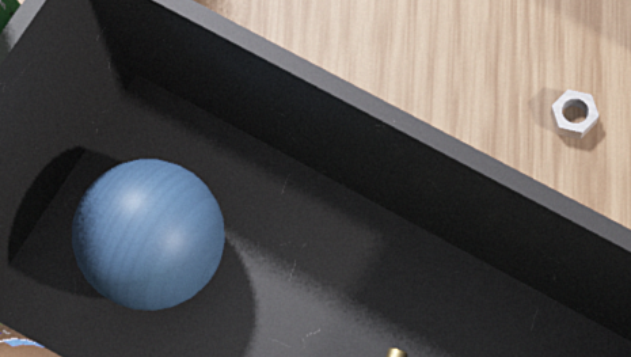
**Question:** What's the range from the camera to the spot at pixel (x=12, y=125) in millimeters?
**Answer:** Approximately 537 millimetres

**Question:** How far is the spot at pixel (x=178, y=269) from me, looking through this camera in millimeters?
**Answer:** Approximately 538 millimetres

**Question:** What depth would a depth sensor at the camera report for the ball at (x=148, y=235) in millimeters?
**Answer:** Approximately 531 millimetres

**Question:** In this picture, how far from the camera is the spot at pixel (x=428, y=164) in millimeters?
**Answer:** Approximately 500 millimetres

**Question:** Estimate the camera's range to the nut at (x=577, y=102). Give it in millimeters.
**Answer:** Approximately 601 millimetres

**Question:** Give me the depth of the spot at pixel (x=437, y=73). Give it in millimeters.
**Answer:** Approximately 617 millimetres

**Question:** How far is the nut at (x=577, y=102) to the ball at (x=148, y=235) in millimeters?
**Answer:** Approximately 214 millimetres

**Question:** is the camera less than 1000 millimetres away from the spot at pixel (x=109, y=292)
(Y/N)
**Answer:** Y

